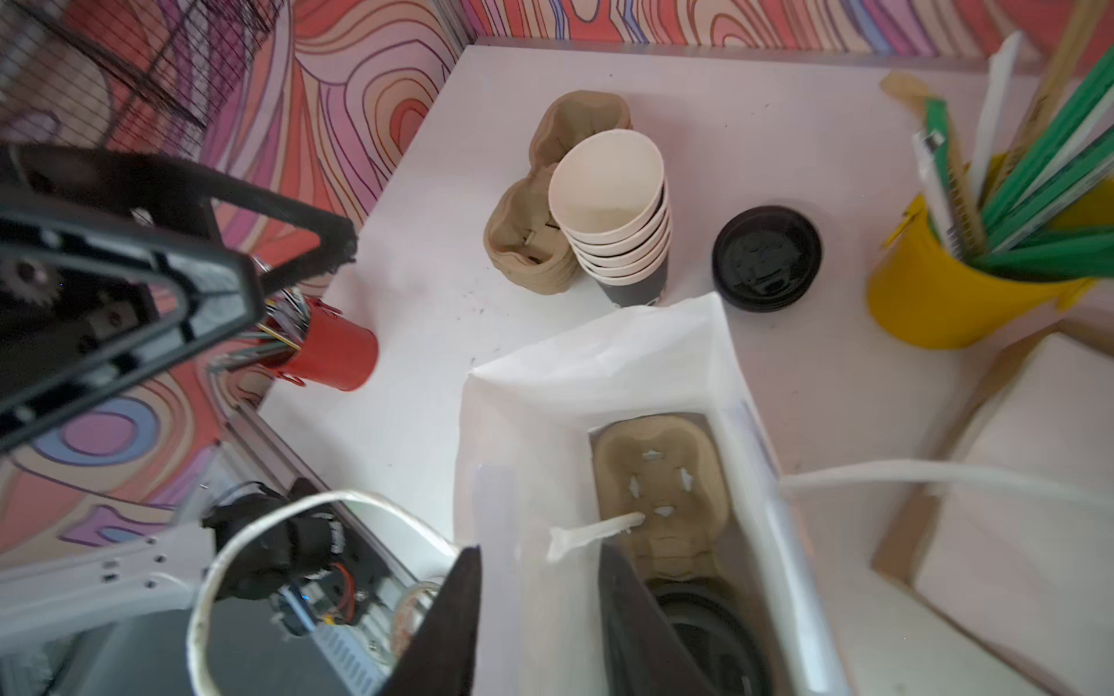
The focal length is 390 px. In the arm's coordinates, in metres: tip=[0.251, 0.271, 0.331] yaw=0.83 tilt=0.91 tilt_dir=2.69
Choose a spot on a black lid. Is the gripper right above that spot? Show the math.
Black lid: pixel (767, 252)
Where the gripper would land: (652, 534)
Gap right in the image ≈ 0.136 m
Gap up in the image ≈ 0.241 m
Image right, in the arm's axes = (cos(yaw), sin(yaw)) = (cos(0.83), sin(0.83)) = (0.675, 0.738)
Image up, in the arm's axes = (-sin(yaw), cos(yaw)) = (-0.738, 0.675)
Move = gap right · image right + gap up · image up = 0.136 · (0.675, 0.738) + 0.241 · (-0.738, 0.675) = (-0.086, 0.263) m
New position = tip + move = (0.251, 0.271) + (-0.086, 0.263) = (0.165, 0.534) m
Distance to move = √((-0.086)² + 0.263²) = 0.277 m
Lined up (within 0.02 m)? 0.277 ≥ 0.02, so no
